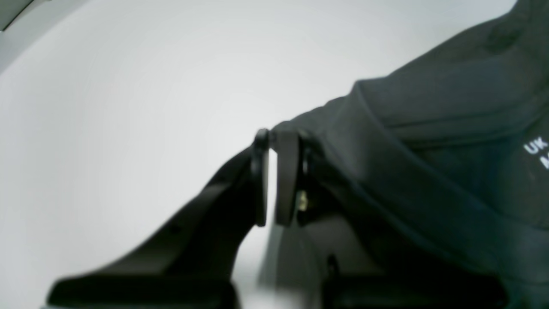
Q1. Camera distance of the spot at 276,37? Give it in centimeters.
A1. 17.0 cm.

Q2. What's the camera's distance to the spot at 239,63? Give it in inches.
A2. 6.7 in.

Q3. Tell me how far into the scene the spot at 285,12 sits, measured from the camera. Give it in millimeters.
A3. 175 mm.

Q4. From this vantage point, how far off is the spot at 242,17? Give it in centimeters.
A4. 18.5 cm.

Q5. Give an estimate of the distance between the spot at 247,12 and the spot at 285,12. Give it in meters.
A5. 0.033 m.

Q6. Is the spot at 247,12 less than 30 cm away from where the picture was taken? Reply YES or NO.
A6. YES.

